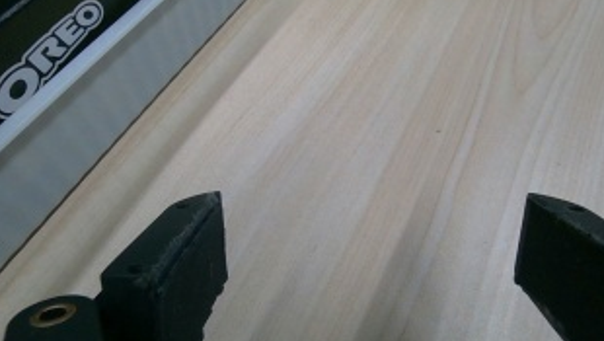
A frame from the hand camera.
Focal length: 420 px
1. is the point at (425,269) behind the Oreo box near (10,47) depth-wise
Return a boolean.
true
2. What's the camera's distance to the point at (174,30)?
157 mm
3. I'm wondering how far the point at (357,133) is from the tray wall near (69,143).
98 mm
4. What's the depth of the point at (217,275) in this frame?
90 mm
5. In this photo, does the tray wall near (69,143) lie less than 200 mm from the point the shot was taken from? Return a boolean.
true
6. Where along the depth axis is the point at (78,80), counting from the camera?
126 mm
